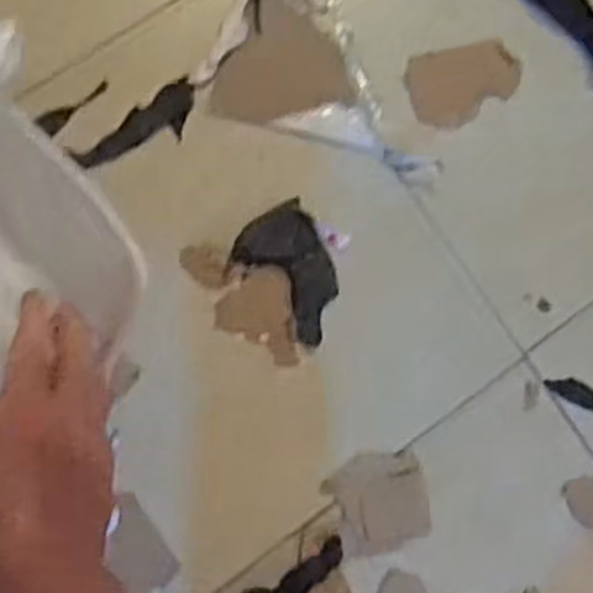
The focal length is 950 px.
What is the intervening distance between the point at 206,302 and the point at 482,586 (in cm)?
48.4

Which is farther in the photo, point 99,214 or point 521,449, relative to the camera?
point 521,449

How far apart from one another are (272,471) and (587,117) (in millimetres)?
610

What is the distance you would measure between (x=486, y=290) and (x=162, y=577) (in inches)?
20.41

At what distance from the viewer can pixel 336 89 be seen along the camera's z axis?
1.174 metres

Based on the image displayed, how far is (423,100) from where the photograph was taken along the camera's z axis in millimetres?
1181

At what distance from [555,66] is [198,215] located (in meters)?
0.498

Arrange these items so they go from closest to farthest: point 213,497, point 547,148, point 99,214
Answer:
point 99,214 → point 213,497 → point 547,148

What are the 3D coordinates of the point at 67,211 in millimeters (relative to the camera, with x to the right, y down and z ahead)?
(-132, -49, 546)

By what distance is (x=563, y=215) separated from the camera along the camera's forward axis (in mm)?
1213

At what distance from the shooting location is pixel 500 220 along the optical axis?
1195 millimetres

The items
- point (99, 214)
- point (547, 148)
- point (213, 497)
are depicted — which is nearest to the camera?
point (99, 214)

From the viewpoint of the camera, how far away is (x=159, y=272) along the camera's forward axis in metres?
1.119

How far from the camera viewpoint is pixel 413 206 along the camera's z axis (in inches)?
45.99

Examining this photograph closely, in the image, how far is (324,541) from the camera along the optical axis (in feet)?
3.685

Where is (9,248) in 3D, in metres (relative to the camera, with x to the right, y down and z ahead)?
(-0.172, -0.028, 0.567)

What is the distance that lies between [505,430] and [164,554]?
0.439 meters

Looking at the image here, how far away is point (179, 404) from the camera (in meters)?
1.121

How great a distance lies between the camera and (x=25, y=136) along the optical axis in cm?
53.5

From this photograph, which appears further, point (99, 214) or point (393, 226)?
point (393, 226)

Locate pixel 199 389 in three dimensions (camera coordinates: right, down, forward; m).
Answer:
(-0.115, 0.111, 1.126)

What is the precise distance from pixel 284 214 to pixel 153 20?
306 mm
